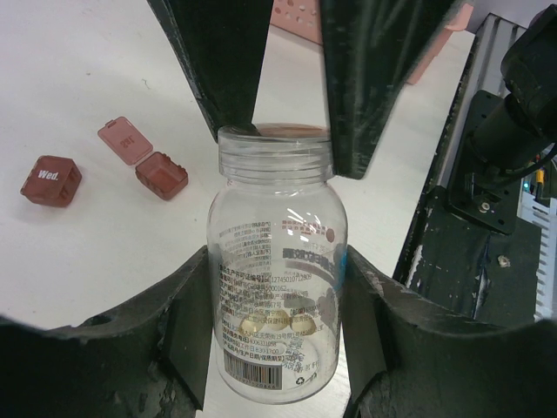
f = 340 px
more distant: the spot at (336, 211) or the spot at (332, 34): The spot at (336, 211)
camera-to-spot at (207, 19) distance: 4 in
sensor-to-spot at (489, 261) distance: 12 in
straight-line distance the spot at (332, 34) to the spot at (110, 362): 3 in
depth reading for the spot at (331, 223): 4 in
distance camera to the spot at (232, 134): 4 in
